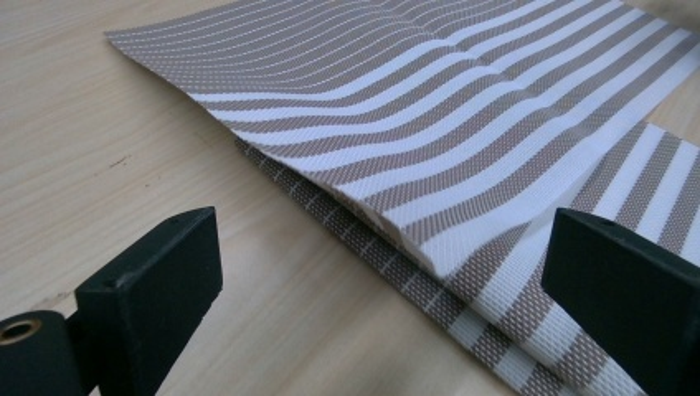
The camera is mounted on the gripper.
How far from the camera would you say the mat at 413,240 is? Round it.

15 centimetres.

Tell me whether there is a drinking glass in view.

No, there isn't.

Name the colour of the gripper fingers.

The gripper fingers are black.

What's the depth to the surface at 413,162? Round it.

20 centimetres.

The surface at 314,315 is it farther from camera than the surface at 66,78? Return a boolean.

False

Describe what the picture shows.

Striped woven mats lie overlapping on a light wooden surface, with two dark gripper fingers in the foreground.

